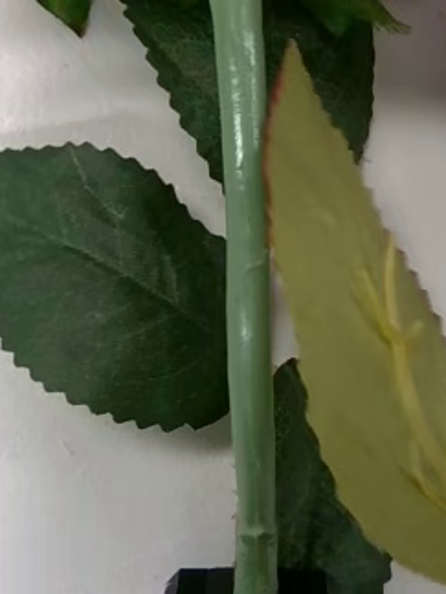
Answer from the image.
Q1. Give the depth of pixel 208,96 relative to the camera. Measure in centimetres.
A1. 10.2 cm.

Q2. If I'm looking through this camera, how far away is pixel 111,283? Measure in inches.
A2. 4.2 in.

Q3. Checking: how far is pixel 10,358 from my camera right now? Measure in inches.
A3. 4.4 in.

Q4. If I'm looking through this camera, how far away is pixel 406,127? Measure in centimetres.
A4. 11.4 cm.

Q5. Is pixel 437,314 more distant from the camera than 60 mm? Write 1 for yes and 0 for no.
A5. 1

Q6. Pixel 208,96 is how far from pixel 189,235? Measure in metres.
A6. 0.022 m.

